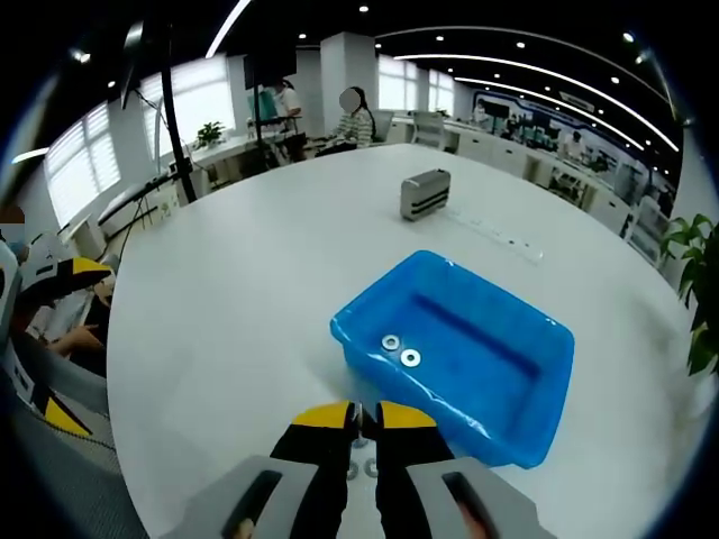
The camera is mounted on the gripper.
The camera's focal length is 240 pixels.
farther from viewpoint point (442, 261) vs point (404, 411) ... point (442, 261)
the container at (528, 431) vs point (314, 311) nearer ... container at (528, 431)
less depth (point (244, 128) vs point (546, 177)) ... point (546, 177)
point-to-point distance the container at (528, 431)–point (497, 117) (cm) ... 578.5
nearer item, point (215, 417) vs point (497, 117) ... point (215, 417)
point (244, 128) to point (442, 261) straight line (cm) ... 449.9
